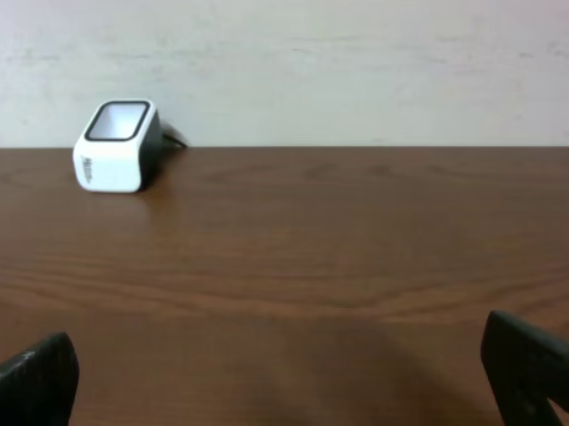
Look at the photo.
<question>What's the camera depth reading for the spot at <434, 414>? A rough figure will do.</question>
<answer>249 mm</answer>
<question>Estimate the distance that separates the spot at <331, 360> and the spot at <338, 216>. A rough figure will do.</question>
<answer>186 mm</answer>
<question>From this vantage point, how far off is the spot at <441, 300>? A rough figure will do.</question>
<answer>330 mm</answer>
<question>Less than 300 mm from the camera: is that where the spot at <321, 263> is?</question>
<answer>nope</answer>
<question>the camera and the spot at <338, 216> more than 200 mm apart?</question>
<answer>yep</answer>
<question>distance from camera to the spot at <331, 360>? A rough figure will do.</question>
<answer>283 mm</answer>
<question>Okay, how far behind the spot at <192, 246> does the spot at <557, 93> sit? A rough figure will do.</question>
<answer>140 mm</answer>
